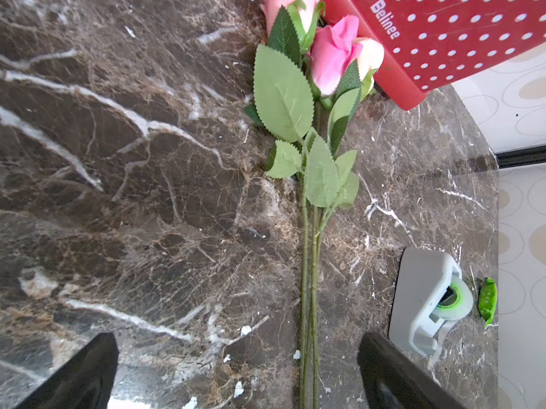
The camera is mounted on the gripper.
The estimated length of the greenish roll at pixel 460,306 is four centimetres.
The camera depth at the greenish roll at pixel 460,306 is twenty-nine centimetres.
From where the picture was taken, the roses at pixel 333,55 are about twenty-one centimetres away.
